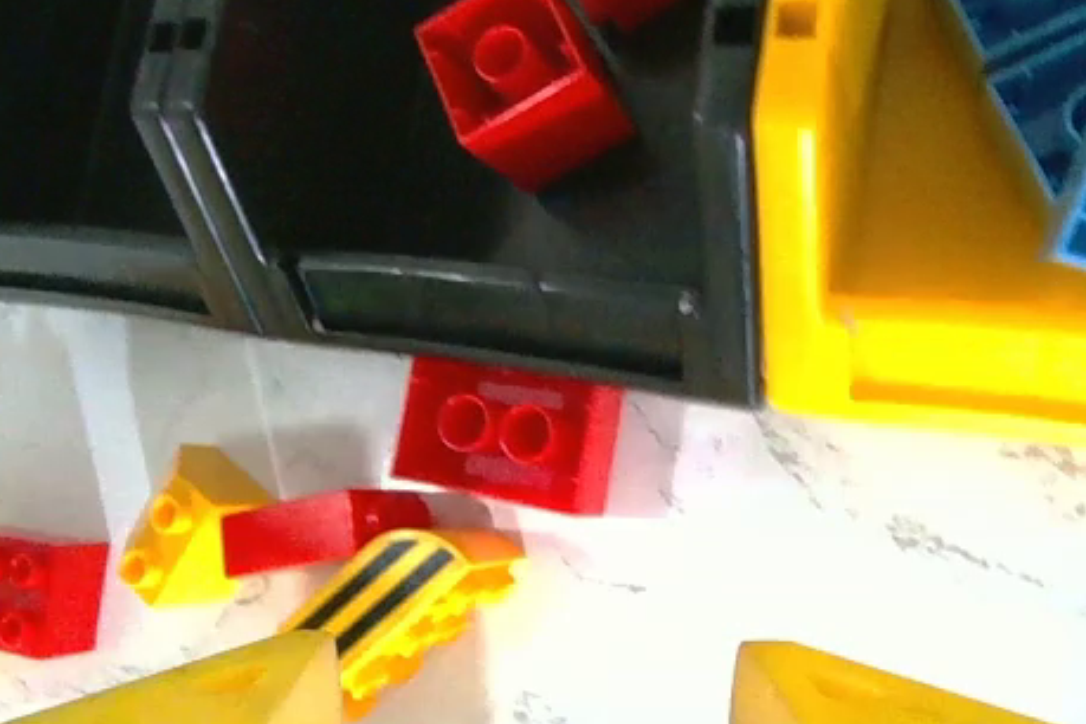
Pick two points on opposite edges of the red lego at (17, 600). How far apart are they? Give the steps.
True size: about 3.2 cm
Opposite edges: (12, 652), (24, 534)
Apparent size = sqrt((24 - 12)^2 + (652 - 534)^2) = 119 px
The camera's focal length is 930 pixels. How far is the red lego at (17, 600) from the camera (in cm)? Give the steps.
Distance = focal length * true size / apparent size = 930 * 3.2 / 119 = 25.0 cm
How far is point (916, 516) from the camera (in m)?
0.196
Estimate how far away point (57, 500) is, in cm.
28.9
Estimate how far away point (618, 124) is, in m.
0.218
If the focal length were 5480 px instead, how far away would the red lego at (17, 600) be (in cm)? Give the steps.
Distance = focal length * true size / apparent size = 5480 * 3.2 / 119 = 147.4 cm
